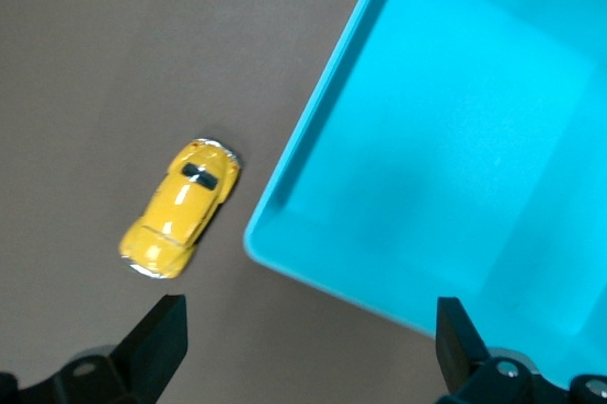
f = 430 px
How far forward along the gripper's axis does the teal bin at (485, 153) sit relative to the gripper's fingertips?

Projected onto the approach axis, the distance from the fingertips to the teal bin at (485, 153) comes to 0.185 metres.

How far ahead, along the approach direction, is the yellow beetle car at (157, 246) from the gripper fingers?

Along where the gripper points, the separation between its tips and the yellow beetle car at (157, 246) is 0.131 metres.

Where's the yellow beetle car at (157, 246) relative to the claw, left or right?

Measured against the claw, the yellow beetle car at (157, 246) lies left.

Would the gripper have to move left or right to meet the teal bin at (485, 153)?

The teal bin at (485, 153) is positioned to the gripper's right.

